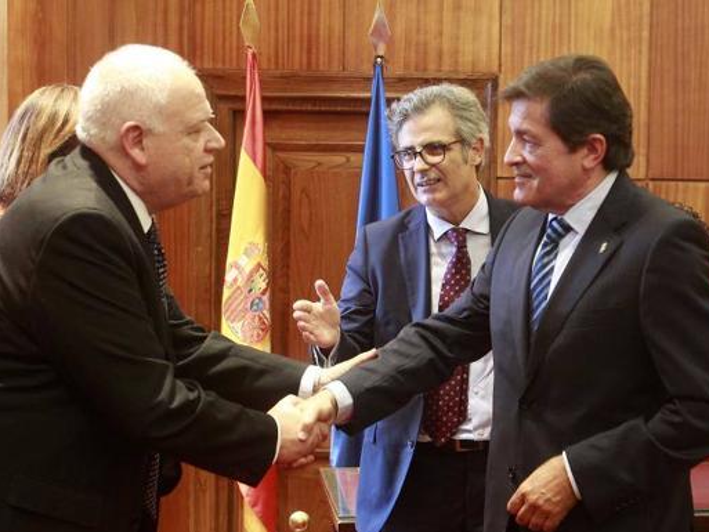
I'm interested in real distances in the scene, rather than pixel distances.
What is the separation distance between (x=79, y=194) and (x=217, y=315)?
2.75 meters

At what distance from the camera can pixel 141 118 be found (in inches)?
85.2

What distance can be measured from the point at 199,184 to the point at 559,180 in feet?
2.54

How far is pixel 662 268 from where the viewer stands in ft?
6.64

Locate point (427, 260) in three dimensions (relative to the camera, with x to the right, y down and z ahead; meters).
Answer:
(0.21, -0.02, 3.02)

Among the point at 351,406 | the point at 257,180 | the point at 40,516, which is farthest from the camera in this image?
the point at 257,180

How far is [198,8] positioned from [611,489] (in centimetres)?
333

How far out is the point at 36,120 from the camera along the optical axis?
284 centimetres

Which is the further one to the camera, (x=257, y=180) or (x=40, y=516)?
(x=257, y=180)

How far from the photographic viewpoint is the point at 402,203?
477cm

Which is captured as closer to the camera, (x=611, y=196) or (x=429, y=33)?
(x=611, y=196)

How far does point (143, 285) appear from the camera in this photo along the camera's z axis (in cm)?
211

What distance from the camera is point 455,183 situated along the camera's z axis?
121 inches

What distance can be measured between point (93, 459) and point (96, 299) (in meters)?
0.32

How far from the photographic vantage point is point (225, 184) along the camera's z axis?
15.5 ft

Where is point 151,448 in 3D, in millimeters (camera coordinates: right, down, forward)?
(-411, 369, 2118)

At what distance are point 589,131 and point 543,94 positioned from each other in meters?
0.12

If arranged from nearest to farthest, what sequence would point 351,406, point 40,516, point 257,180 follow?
1. point 40,516
2. point 351,406
3. point 257,180

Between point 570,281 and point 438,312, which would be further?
point 438,312

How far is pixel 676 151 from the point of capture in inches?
189

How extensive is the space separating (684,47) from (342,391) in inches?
118

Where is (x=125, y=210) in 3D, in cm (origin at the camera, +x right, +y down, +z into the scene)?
(-47, -11, 215)

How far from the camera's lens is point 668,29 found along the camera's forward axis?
4791 mm
